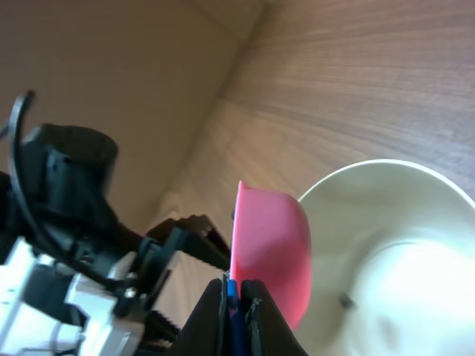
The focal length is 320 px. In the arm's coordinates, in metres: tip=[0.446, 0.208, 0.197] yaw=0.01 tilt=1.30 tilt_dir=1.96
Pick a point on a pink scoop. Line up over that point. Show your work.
Pink scoop: pixel (271, 260)
Spot straight below the gripper: right of the image
Gap right in the image ≈ -0.005 m
Gap up in the image ≈ 0.017 m
Image right, in the arm's axes = (cos(yaw), sin(yaw)) = (cos(0.01), sin(0.01)) = (1.000, 0.010)
Image up, in the arm's axes = (-sin(yaw), cos(yaw)) = (-0.010, 1.000)
Move = gap right · image right + gap up · image up = -0.005 · (1.000, 0.010) + 0.017 · (-0.010, 1.000) = (-0.005, 0.017) m
Goal = tip + move = (0.446, 0.208) + (-0.005, 0.017) = (0.441, 0.225) m
Distance to move = √((-0.005)² + 0.017²) = 0.018 m
Lined up already (within 0.02 m)? 0.018 < 0.02, so yes
